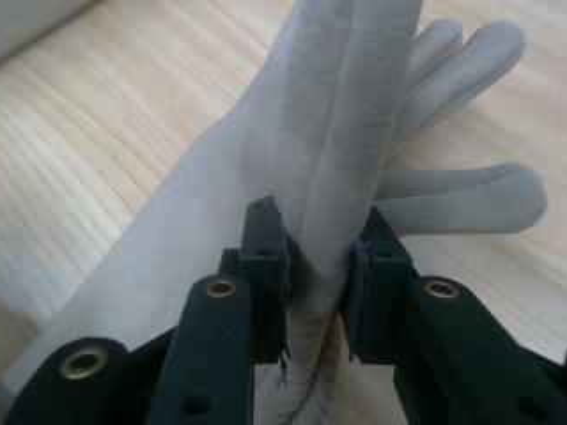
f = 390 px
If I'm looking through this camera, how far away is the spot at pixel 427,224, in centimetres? 10.1 centimetres
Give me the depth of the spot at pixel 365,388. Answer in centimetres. 11.7 centimetres
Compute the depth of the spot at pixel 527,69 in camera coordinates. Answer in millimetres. 184 millimetres
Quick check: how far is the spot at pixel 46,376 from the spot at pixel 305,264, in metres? 0.053 metres
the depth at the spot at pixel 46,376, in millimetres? 54 millimetres
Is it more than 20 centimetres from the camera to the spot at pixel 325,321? no
